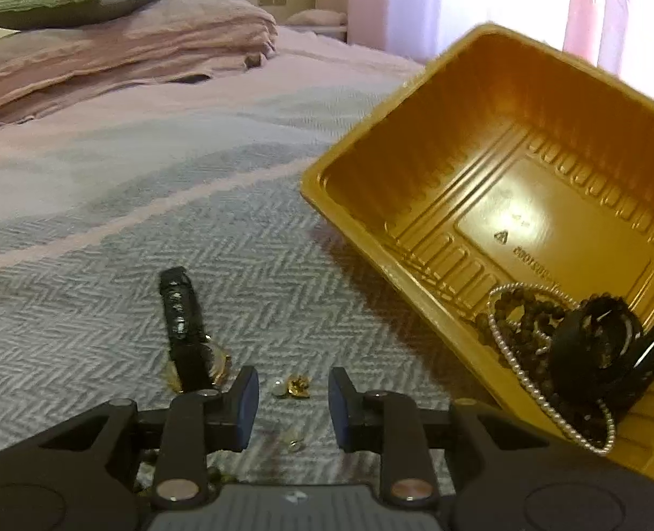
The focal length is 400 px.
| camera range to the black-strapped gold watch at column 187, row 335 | 19 centimetres |
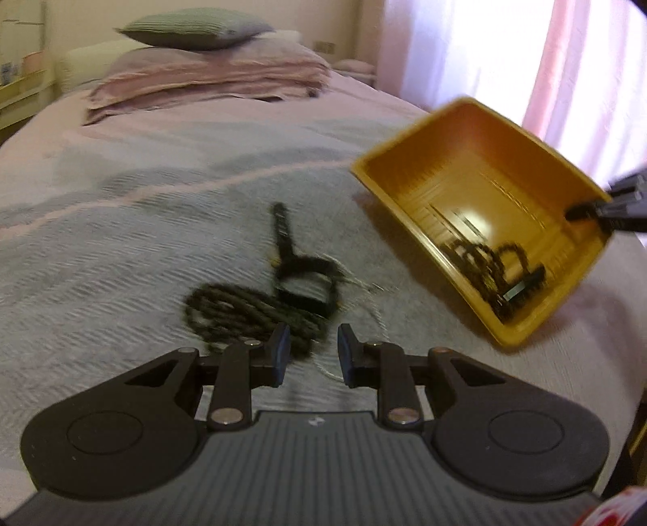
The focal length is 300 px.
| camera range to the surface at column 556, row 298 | 19 centimetres |
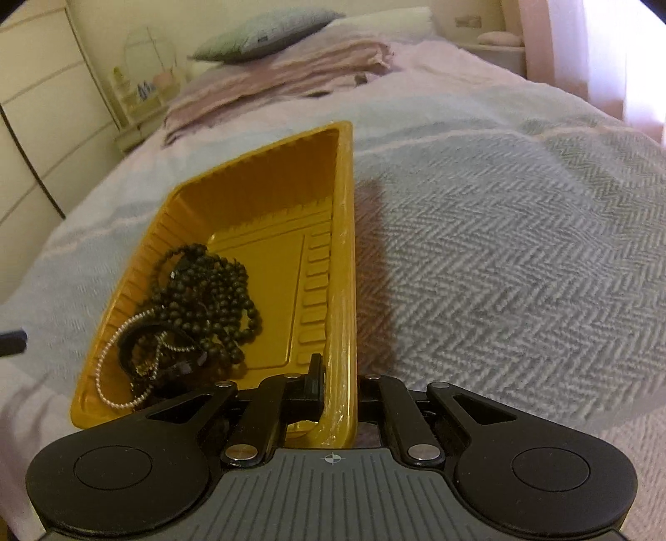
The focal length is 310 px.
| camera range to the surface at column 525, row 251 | 17 centimetres |
